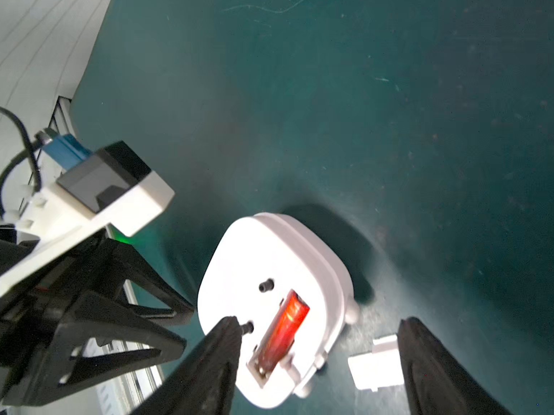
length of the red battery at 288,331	5.2 cm
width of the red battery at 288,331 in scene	1.6 cm
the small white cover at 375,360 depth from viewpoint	14.9 cm
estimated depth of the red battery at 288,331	13.4 cm
